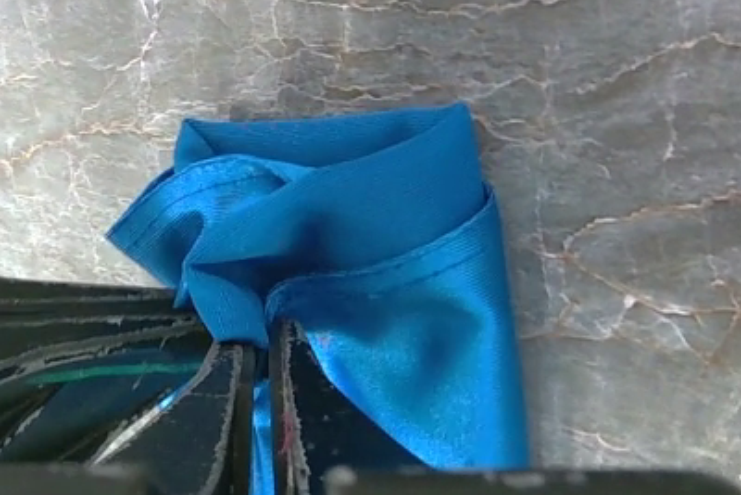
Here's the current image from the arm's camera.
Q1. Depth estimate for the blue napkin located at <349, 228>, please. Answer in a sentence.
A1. The blue napkin located at <349, 228> sits about 0.137 m away.

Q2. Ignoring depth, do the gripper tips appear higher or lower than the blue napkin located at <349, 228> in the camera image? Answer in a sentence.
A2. The gripper tips are lower in the camera image.

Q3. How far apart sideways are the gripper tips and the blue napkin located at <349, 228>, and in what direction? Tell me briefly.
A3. Around 0.016 m right.

